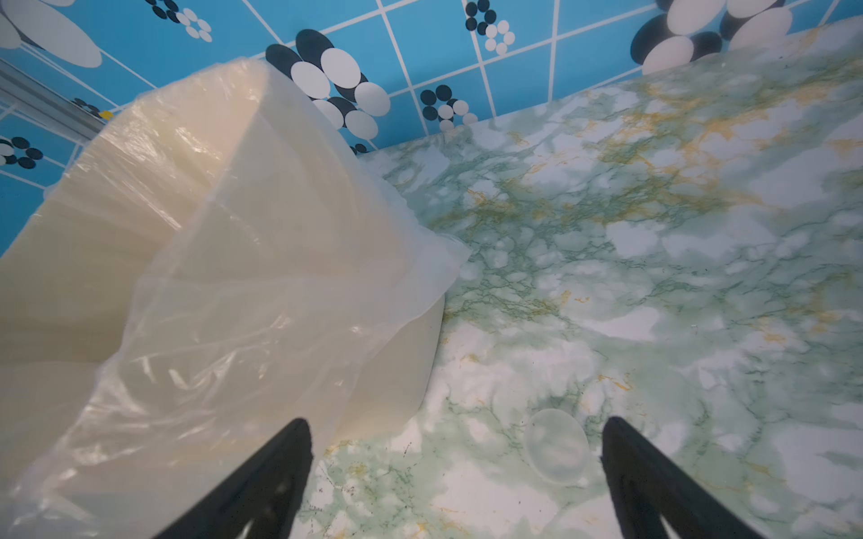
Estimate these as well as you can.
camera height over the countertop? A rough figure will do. 32 cm
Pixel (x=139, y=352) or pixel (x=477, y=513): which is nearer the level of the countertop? Pixel (x=477, y=513)
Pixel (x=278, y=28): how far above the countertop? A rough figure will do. 19 cm
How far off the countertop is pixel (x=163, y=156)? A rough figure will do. 23 cm
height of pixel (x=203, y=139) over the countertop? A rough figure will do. 23 cm
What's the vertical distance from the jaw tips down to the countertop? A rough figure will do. 22 cm
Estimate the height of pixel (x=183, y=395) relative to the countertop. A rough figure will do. 24 cm
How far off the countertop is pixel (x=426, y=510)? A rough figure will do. 0 cm
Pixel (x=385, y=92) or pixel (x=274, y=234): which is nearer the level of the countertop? Pixel (x=385, y=92)
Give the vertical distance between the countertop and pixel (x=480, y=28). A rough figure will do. 10 cm
